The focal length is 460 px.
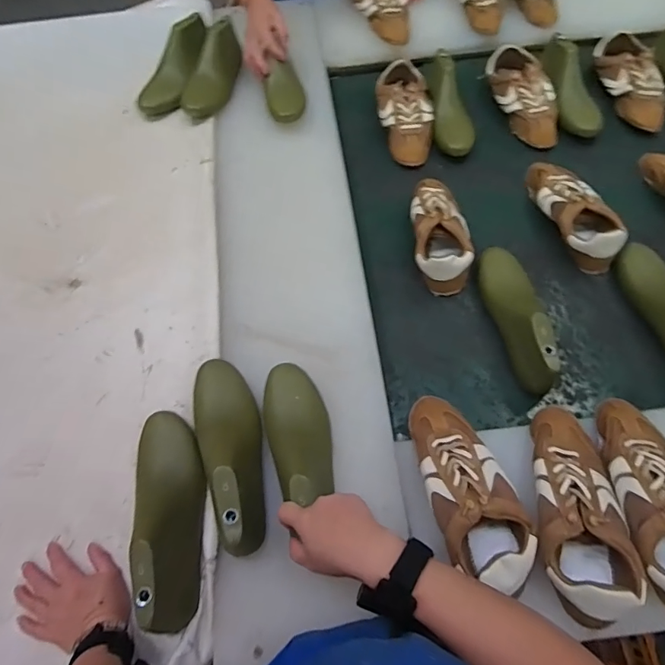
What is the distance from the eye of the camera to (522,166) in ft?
2.895

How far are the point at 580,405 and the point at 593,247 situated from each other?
0.252 m

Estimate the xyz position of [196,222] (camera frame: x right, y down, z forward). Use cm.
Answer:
(-23.4, -18.9, 79.8)

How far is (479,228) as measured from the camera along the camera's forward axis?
34.45 inches

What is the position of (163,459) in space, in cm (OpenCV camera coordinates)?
(-21.5, 16.2, 58.9)

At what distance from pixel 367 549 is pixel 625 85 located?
102.0 centimetres

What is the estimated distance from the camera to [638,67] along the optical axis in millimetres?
931

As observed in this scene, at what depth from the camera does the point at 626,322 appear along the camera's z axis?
0.732 metres

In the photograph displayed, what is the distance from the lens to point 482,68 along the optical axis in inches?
39.00

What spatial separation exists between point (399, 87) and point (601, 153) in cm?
41.3

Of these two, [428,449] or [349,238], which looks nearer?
[428,449]

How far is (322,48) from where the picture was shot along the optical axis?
3.399 ft

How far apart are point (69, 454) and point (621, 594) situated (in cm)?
67.7

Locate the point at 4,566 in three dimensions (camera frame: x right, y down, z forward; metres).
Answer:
(-0.392, 0.280, 0.555)

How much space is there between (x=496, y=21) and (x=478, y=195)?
43.0cm

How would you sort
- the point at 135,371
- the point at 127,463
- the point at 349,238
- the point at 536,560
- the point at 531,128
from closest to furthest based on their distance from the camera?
the point at 536,560 → the point at 127,463 → the point at 135,371 → the point at 349,238 → the point at 531,128

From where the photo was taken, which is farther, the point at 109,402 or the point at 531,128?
the point at 531,128

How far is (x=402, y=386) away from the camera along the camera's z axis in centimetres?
69.6

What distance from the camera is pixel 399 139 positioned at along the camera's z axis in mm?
892

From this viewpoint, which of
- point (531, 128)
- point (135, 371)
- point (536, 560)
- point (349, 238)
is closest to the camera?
point (536, 560)

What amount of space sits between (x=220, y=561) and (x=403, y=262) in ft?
1.856

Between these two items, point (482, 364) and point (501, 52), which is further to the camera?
point (501, 52)

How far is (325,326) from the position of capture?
714 mm
